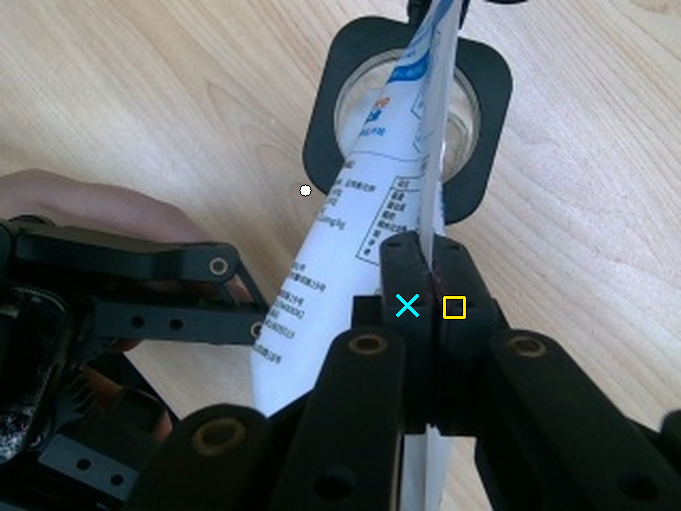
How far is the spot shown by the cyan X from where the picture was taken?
The depth of the spot shown by the cyan X is 3.1 in.
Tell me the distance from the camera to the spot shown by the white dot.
By my estimate, the spot shown by the white dot is 10.4 in from the camera.
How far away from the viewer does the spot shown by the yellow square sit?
The camera is separated from the spot shown by the yellow square by 3.0 in.
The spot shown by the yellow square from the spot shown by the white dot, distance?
The direct distance between the spot shown by the yellow square and the spot shown by the white dot works out to 7.8 in.
